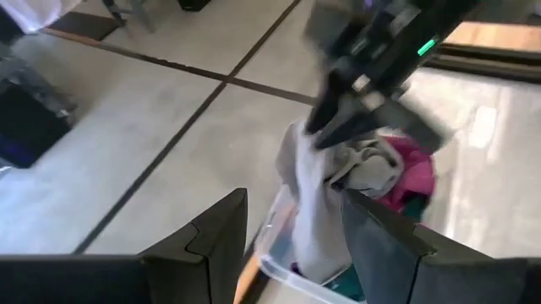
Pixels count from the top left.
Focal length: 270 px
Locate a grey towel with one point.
(317,198)
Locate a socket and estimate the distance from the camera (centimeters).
I don't see any socket in this image.
